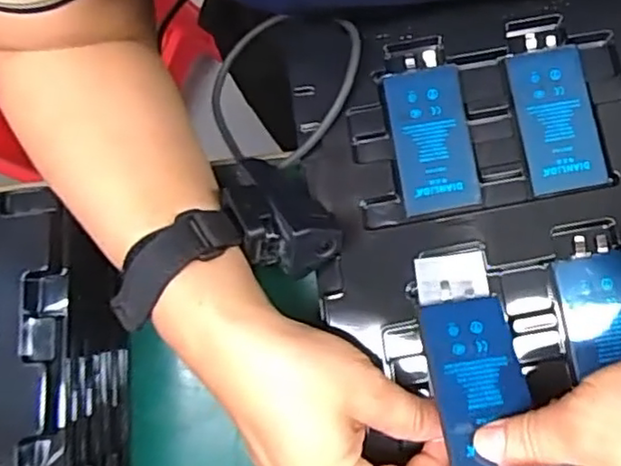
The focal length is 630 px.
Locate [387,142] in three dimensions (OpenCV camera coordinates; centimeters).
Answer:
(4.6, -5.3, 35.9)

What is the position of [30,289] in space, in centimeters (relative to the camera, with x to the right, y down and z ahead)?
(-13.3, 2.4, 35.2)

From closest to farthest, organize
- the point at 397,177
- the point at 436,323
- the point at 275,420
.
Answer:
1. the point at 275,420
2. the point at 436,323
3. the point at 397,177

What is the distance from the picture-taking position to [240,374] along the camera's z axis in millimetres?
292

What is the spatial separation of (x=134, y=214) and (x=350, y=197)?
11.1 cm

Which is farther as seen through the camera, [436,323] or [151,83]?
[151,83]

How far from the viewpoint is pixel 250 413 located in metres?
0.292

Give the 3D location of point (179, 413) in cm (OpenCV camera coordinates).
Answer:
(-7.0, 10.1, 40.9)

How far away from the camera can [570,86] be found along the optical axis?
337 mm

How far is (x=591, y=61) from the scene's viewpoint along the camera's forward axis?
339 millimetres

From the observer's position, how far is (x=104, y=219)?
33.4 centimetres

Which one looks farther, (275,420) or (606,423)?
(275,420)

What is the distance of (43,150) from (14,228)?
0.135 ft

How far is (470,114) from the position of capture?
349 mm

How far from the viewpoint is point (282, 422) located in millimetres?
287

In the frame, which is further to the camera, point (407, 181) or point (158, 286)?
point (407, 181)

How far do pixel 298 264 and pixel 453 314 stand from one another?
0.269ft

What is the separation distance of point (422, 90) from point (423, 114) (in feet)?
0.049

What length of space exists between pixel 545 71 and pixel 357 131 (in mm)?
116

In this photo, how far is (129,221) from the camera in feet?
1.068

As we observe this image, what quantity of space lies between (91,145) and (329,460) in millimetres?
191

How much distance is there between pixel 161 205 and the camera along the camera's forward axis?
12.80 inches

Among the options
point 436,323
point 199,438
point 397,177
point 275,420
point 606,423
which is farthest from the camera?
point 199,438
